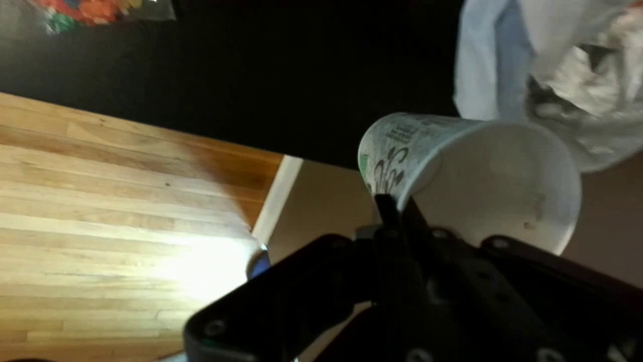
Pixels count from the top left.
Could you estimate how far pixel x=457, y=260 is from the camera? approx. 10.7 centimeters
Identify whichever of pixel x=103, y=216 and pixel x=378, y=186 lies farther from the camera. pixel x=103, y=216
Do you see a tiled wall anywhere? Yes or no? no
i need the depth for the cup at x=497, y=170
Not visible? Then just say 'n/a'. approx. 21.2 centimeters
